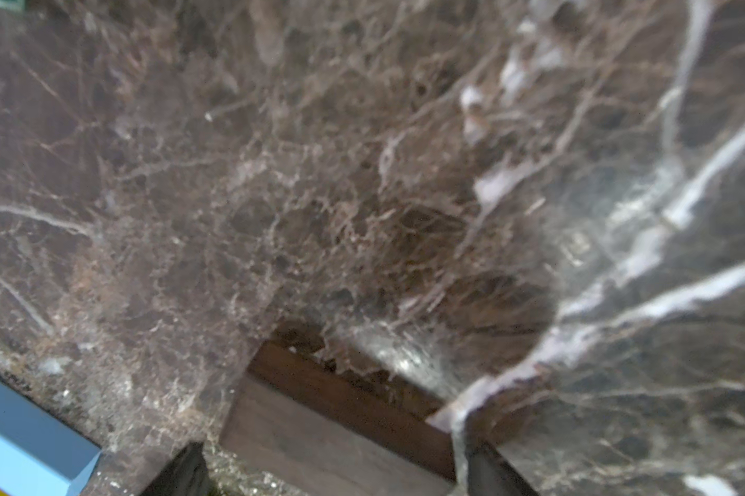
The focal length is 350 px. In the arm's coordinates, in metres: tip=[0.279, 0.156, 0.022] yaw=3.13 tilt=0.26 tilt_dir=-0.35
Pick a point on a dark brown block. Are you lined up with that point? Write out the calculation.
Dark brown block: at (326, 420)
Where the gripper would land: (336, 463)
Gap right in the image ≈ -0.002 m
Gap up in the image ≈ 0.016 m
Image right, in the arm's axes = (cos(yaw), sin(yaw)) = (cos(3.13), sin(3.13)) = (-1.000, 0.012)
Image up, in the arm's axes = (-sin(yaw), cos(yaw)) = (-0.012, -1.000)
Move = gap right · image right + gap up · image up = -0.002 · (-1.000, 0.012) + 0.016 · (-0.012, -1.000) = (0.002, -0.016) m
Target = tip + move = (0.279, 0.156) + (0.002, -0.016) = (0.281, 0.140) m
Length of the move = √(0.002² + (-0.016)²) = 0.016 m
Lined up (within 0.02 m)? 0.016 < 0.02, so yes
